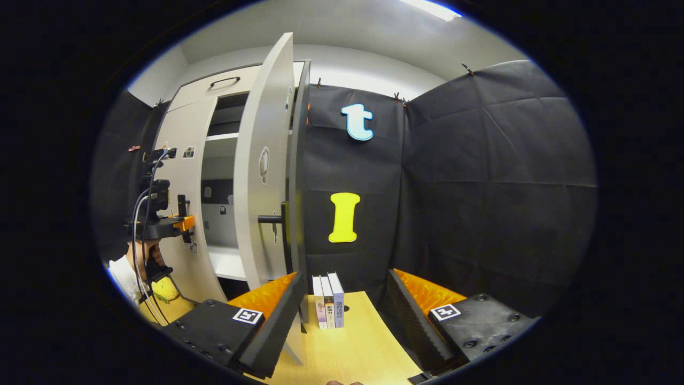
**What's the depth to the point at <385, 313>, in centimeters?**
Depth: 92.2 cm.

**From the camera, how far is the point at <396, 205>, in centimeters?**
100.1 cm, roughly.

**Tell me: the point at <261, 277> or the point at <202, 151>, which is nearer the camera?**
The point at <261, 277>.

